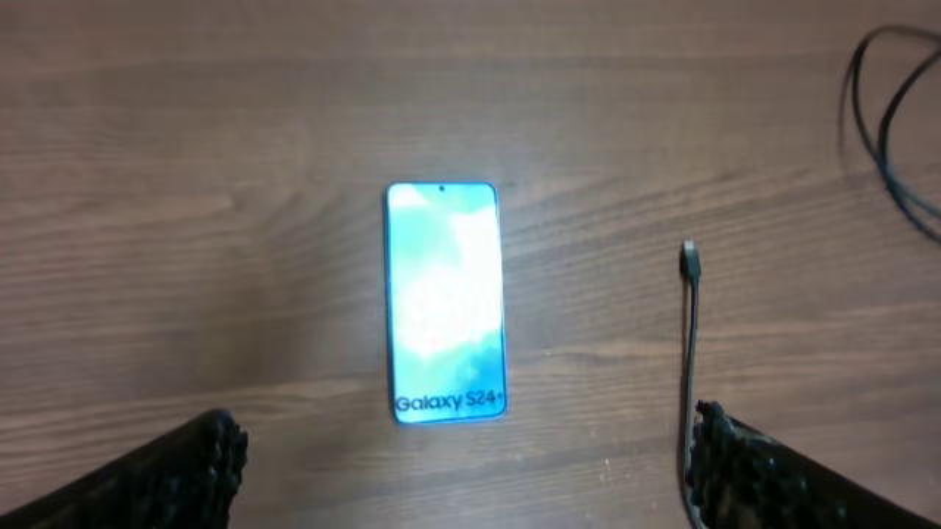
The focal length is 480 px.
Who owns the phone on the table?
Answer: I can't tell from the photo who owns it.
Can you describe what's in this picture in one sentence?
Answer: A phone with a blue-green screen lies on a brown wooden surface, with a dark cable to its right, part of another looped cable at the upper right, and two black gripper fingers at the bottom corners.
You're trying to reach the phone at column 446, row 300. Move left or right?
Answer: left
Is the point at column 690, row 265 leftward or rightward of the gripper?
Answer: right
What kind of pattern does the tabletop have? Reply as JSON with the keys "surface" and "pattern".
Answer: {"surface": "tabletop", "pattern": "wood grain"}
